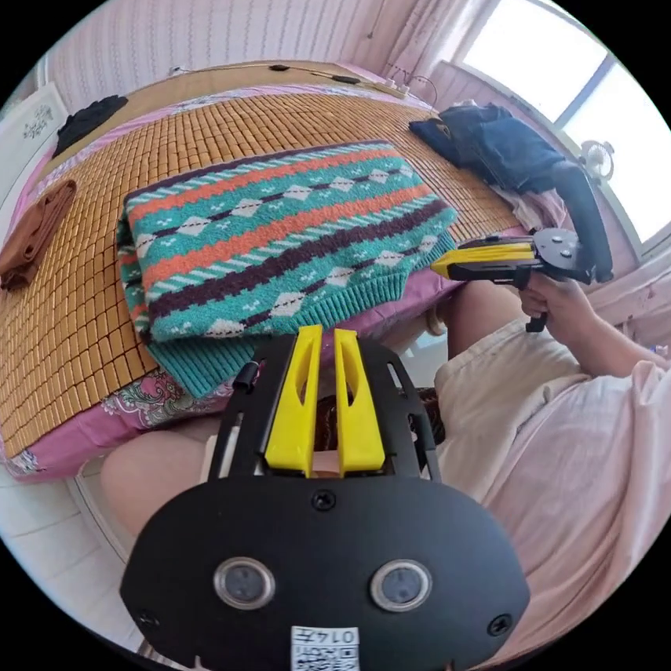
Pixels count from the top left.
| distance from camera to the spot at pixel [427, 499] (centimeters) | 4.6 |
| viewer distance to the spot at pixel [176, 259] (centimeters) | 20.1 |
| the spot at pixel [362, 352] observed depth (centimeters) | 10.2 |
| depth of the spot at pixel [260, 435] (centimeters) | 6.6 |
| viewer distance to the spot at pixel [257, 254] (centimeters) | 24.2 |
